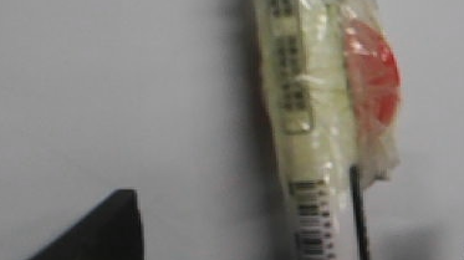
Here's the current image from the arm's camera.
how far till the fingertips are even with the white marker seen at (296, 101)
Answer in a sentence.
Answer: Looking down the gripper's axis, the fingertips are behind the white marker seen at (296, 101) by 6 mm.
